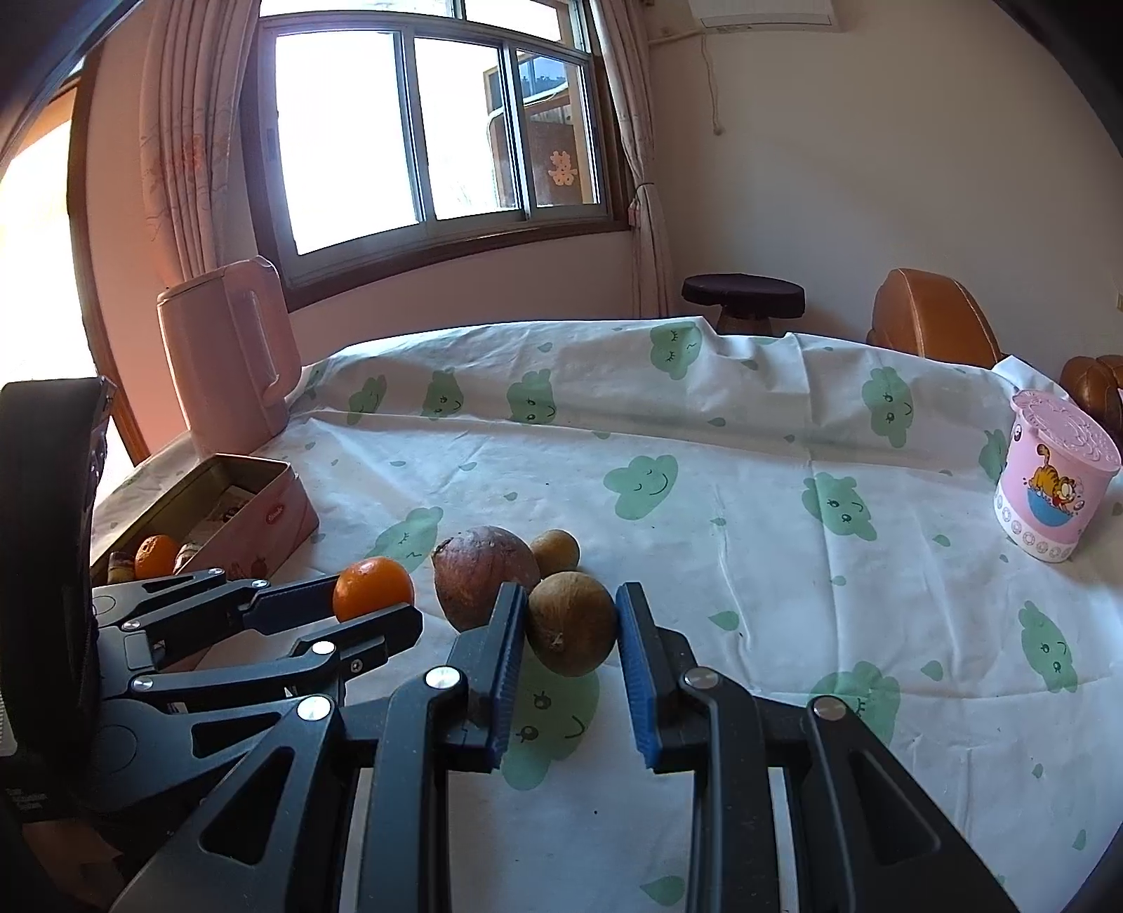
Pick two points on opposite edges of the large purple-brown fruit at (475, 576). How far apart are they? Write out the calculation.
True size ≈ 4.3 cm
Opposite edges: (437, 596), (530, 550)
Size in the image = sqrt((530 - 437)^2 + (596 - 550)^2) = 104 px
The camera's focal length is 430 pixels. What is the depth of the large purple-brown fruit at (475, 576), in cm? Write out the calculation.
Distance from the camera = focal length * true size / size in the image = 430 * 4.3 / 104 = 17.8 cm
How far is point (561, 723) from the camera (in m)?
0.146
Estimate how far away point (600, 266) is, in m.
1.934
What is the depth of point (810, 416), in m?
0.270
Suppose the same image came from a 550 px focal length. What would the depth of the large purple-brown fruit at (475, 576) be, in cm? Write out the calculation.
Distance from the camera = focal length * true size / size in the image = 550 * 4.3 / 104 = 22.7 cm
